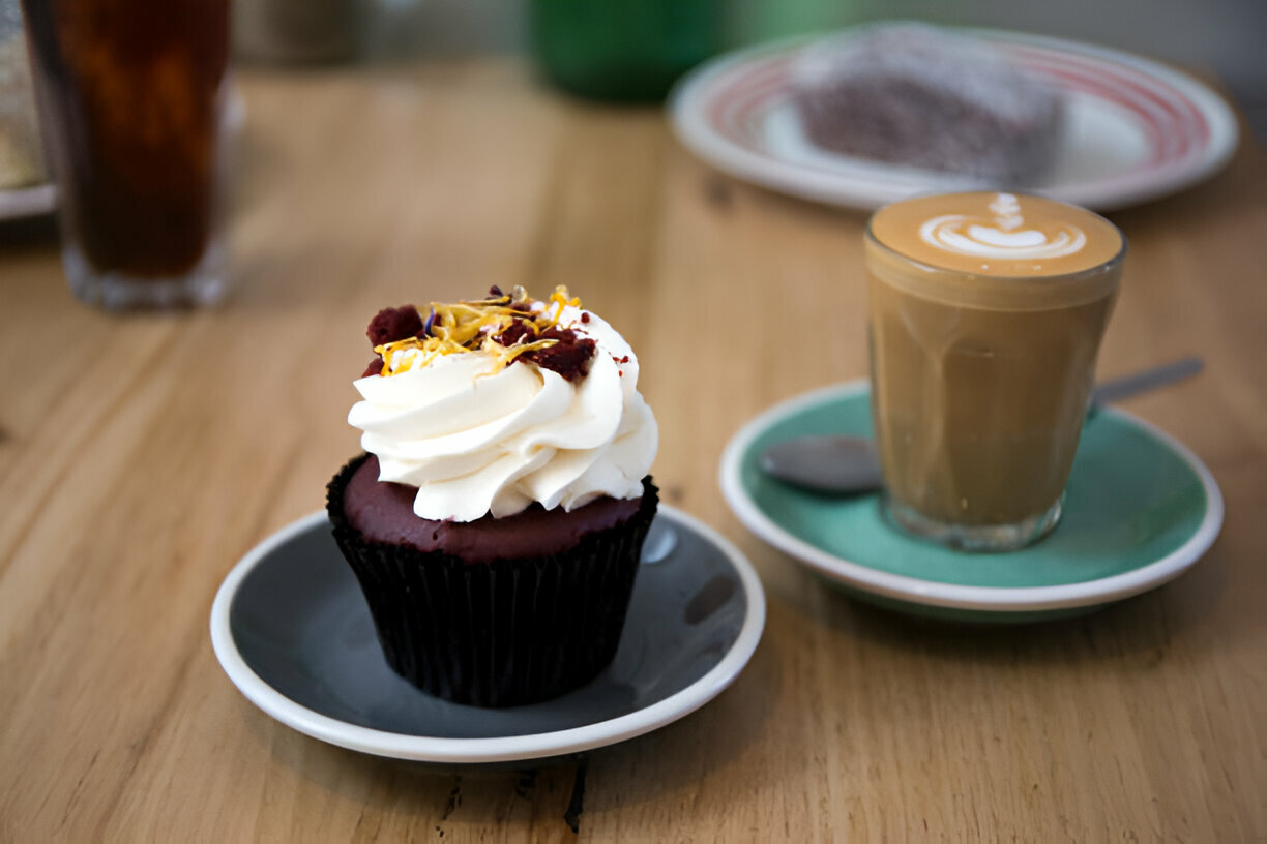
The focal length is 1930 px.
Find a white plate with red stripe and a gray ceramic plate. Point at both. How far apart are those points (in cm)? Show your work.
White plate with red stripe: pixel (1091, 166), depth ≈ 80.5 cm
Gray ceramic plate: pixel (383, 714), depth ≈ 46.4 cm
Difference in the image plane ≈ 30.7 cm
Depth difference = 80.5 - 46.4 = 34.1 cm
Distance = √(difference in the image plane² + depth difference²) = √(30.7² + 34.1²) = 45.9 cm
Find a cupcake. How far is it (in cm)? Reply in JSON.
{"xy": [498, 496], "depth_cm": 45.8}
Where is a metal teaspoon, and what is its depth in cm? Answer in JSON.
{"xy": [864, 459], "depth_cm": 55.7}
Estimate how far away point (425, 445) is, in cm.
46.0
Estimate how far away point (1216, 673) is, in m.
0.489
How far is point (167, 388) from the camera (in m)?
0.637
